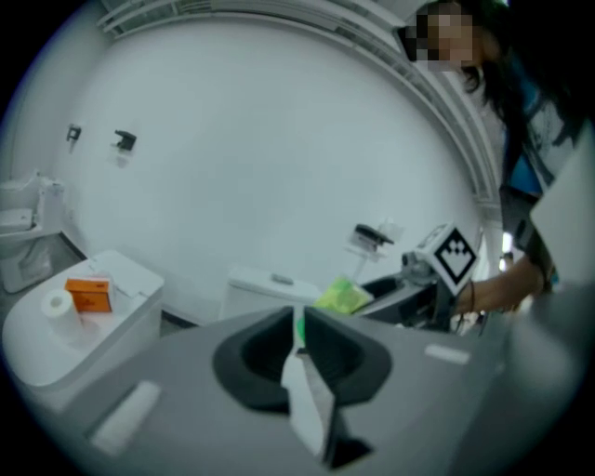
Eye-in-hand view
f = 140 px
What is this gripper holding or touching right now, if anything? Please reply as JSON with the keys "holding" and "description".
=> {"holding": true, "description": "a thin white piece of material between the dark jaws"}
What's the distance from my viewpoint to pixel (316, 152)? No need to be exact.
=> 738 mm.
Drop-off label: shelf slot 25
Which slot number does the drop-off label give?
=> Slot 25
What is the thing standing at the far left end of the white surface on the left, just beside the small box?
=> It is a roll of white paper, like toilet paper.
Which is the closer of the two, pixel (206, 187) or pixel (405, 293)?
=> Pixel (405, 293).
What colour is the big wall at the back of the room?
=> White
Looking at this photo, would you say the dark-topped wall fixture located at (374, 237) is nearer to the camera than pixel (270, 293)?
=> No.
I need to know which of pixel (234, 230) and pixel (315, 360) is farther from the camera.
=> Pixel (234, 230).
